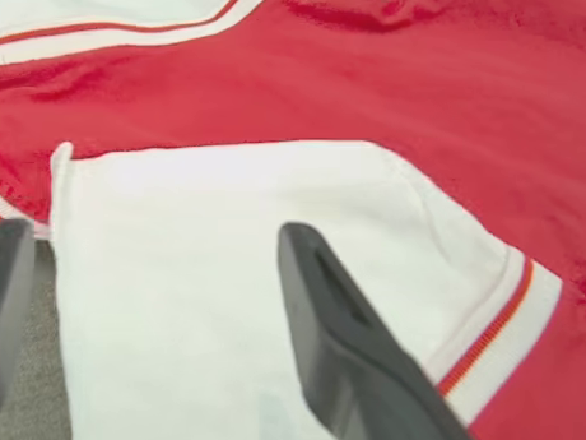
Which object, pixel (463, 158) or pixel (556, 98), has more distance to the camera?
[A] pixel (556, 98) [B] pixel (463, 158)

A

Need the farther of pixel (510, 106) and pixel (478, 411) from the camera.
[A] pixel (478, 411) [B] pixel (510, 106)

B

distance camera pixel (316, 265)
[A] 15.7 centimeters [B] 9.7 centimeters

B

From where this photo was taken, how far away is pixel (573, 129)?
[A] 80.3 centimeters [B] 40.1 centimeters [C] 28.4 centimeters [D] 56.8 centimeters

C

